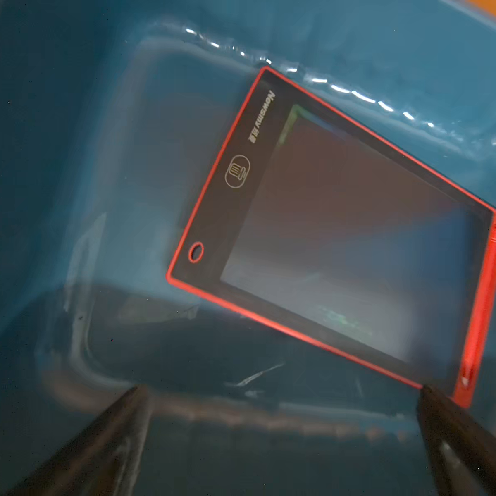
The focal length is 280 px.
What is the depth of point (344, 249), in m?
0.189
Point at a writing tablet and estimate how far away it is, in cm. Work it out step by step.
Position in the image: (346, 232)
Endpoints: (314, 344), (400, 150)
Size in pixels = √((400 - 314)² + (344 - 150)²) = 212 px
True size ≈ 14.1 cm
Depth = focal length · true size / size in pixels = 280 · 14.1 / 212 = 18.6 cm
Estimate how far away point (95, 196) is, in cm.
14.8
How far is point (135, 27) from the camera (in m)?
0.150
